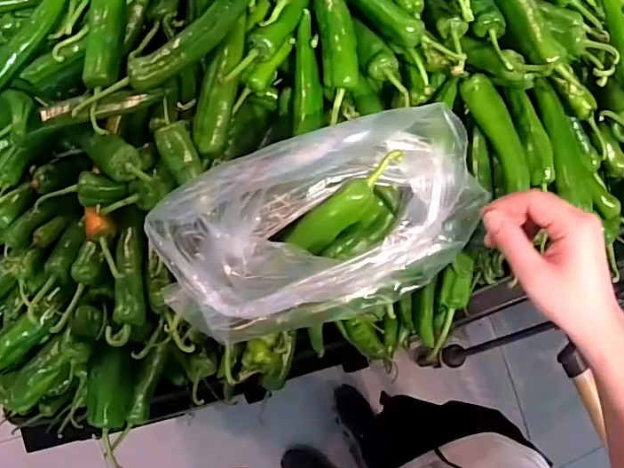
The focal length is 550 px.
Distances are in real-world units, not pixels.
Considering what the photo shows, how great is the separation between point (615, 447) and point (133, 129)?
1.698 feet

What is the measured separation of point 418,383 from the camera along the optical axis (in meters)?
1.556

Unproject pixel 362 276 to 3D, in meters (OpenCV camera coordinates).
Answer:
(0.038, 0.032, 0.412)

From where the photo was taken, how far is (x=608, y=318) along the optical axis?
352 mm

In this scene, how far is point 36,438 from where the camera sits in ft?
2.029

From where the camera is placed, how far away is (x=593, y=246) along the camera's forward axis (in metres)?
0.350

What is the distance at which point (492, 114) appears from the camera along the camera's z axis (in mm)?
518

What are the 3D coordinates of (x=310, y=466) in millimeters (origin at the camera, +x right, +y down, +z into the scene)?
(-1, 611, 1353)

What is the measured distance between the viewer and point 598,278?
351 millimetres

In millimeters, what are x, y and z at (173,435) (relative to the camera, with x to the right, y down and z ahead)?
(-396, 571, 1452)

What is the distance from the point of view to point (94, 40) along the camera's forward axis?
1.467 feet

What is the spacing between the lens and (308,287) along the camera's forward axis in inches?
15.49

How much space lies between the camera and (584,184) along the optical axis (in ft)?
1.699
